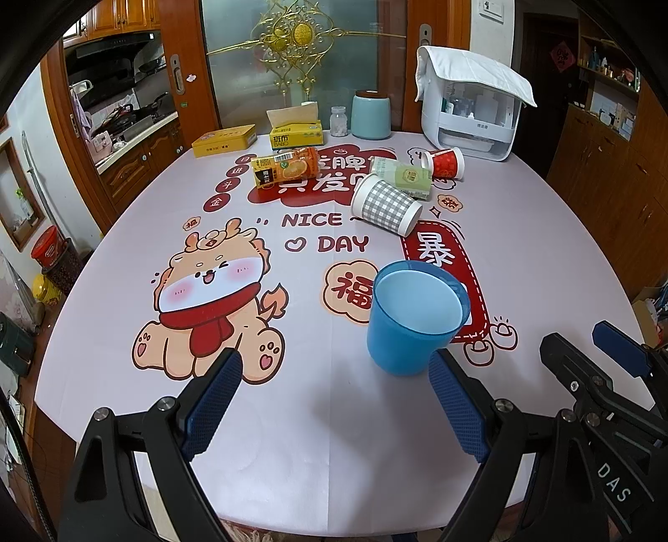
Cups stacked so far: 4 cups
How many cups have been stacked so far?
4 cups
From this vantage point, how far off is the blue plastic cup at x=411, y=323? Answer in a sentence.
The z-distance from the camera to the blue plastic cup at x=411, y=323 is 16.4 cm.
Measure the grey checked cup at x=386, y=204 to the tissue box at x=297, y=134, straight line. Answer in a sentence.
A string stretched from the grey checked cup at x=386, y=204 to the tissue box at x=297, y=134 would measure 39.2 cm.
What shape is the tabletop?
Round
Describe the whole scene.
A round table with a pale cover printed with a cartoon animal in a red scarf stands in a home, with cups, packets and a white appliance on it. Black gripper jaws with blue pads reach in from the bottom of the view. Behind the table are wood-framed doors with decorated glass, and a kitchen is visible to the left.
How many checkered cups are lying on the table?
One
Which one is closer up, the spot at x=286, y=167 or the surface at x=396, y=283? Answer in a sentence.
Weighing the spot at x=286, y=167 against the surface at x=396, y=283 for camera distance, the nearer is the surface at x=396, y=283.
